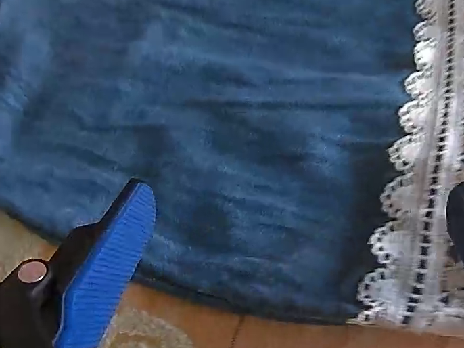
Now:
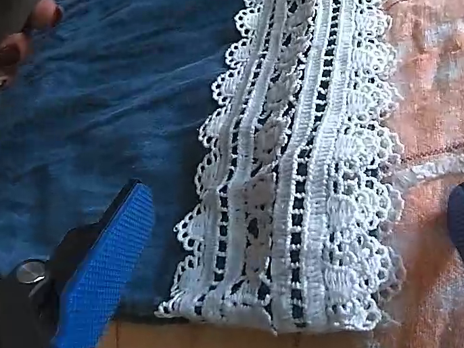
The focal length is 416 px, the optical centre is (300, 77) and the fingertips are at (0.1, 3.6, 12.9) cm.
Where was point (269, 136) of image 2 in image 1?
out of view
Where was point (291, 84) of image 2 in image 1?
out of view
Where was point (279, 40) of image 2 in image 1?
[462, 88]
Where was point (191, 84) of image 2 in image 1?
[371, 101]
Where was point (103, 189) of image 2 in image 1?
[248, 176]
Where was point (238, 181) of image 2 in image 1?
[440, 210]
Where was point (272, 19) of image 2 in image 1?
[450, 63]
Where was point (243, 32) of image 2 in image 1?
[420, 64]
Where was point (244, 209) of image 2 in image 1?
[445, 236]
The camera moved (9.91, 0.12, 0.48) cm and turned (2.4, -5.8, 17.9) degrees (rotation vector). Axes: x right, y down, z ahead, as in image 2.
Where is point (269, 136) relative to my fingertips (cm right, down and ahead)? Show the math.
Same point in image 1: out of view, so can't triangulate
Depth ≈ 13.0 cm
Right of the camera = (x - centre x) × depth / focal length = (269 - 300) × 13.0 / 416 = -1.0 cm
Down from the camera = (y - centre y) × depth / focal length = (136 - 77) × 13.0 / 416 = 1.8 cm
From the fingertips = (right, down, depth) - fingertips = (-1.0, 1.8, 13.0) - (0.1, 3.6, 12.9) = (-1.1, -1.8, 0.1) cm
Is that point where the fingertips would close? maybe
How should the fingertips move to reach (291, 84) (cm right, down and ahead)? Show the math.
Same point in image 1: out of view, so can't triangulate
Depth ≈ 13.8 cm
Right of the camera = (x - centre x) × depth / focal length = (291 - 300) × 13.8 / 416 = -0.3 cm
Down from the camera = (y - centre y) × depth / focal length = (84 - 77) × 13.8 / 416 = 0.2 cm
From the fingertips = (right, down, depth) - fingertips = (-0.3, 0.2, 13.8) - (0.1, 3.6, 12.9) = (-0.4, -3.4, 0.9) cm
Is that point where the fingertips would close? no
